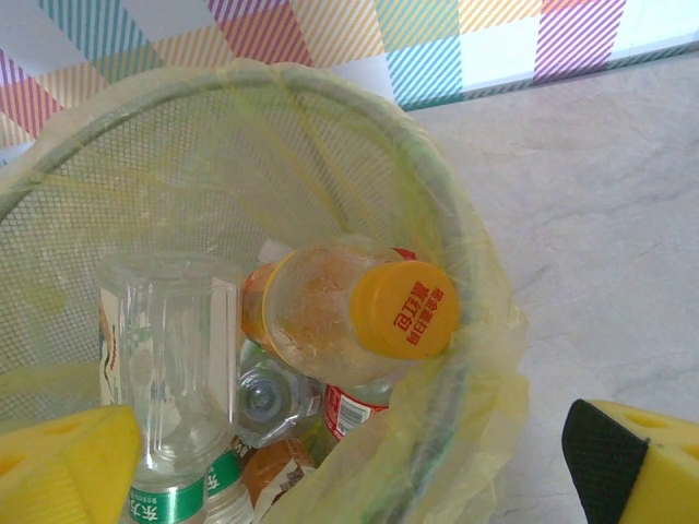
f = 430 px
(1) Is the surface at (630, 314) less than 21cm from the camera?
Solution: No.
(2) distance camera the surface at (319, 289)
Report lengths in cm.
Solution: Close to 16.8cm.
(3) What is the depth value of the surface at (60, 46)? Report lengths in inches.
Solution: It's 19.8in away.
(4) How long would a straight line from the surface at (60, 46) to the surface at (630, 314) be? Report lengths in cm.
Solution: approx 67.5cm
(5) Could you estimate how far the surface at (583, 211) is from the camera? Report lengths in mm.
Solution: About 437mm.
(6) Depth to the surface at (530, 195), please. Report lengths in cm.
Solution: It's about 46.1cm away.
